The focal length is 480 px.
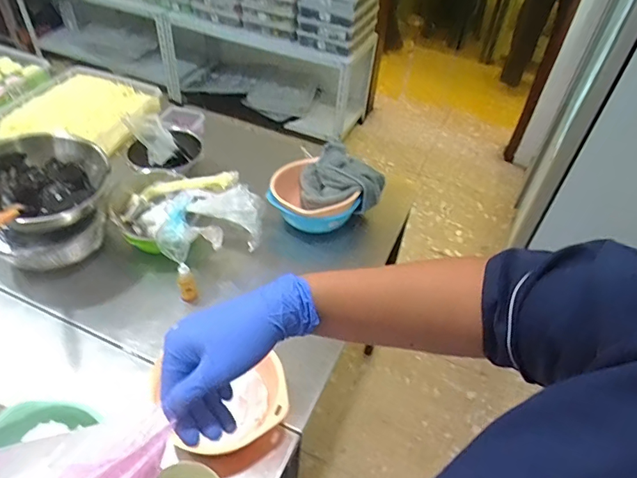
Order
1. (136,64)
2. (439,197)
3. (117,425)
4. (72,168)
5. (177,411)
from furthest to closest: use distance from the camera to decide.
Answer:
(136,64) → (439,197) → (72,168) → (117,425) → (177,411)

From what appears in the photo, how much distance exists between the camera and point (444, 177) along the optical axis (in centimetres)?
229.1

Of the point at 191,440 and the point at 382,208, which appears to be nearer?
the point at 191,440

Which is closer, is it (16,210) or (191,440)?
(191,440)

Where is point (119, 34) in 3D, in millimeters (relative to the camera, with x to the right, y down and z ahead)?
(-1052, -1086, 2523)

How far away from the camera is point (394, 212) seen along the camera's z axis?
1.04m

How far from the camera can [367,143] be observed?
7.957 feet

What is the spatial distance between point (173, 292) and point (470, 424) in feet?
3.38

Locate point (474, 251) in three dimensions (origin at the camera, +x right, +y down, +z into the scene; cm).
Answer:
(64.5, 5.2, 197.1)

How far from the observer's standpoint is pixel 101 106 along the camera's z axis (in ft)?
3.88

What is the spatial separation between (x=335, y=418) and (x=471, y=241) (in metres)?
0.97

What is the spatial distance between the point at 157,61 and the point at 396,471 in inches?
86.54

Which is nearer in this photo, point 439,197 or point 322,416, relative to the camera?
point 322,416

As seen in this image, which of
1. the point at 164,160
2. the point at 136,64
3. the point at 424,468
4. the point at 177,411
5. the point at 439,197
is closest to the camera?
the point at 177,411

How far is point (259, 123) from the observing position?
247.1cm

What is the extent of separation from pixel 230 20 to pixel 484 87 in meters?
1.41

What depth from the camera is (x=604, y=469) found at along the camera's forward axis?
0.681ft

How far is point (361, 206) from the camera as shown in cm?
100.2

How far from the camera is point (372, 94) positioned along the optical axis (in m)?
2.65

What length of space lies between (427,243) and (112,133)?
1302 mm

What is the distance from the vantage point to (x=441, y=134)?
2.54 m

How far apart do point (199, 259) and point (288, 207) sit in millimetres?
197

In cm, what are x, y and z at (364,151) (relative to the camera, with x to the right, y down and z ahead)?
(23.1, -44.4, 240.3)
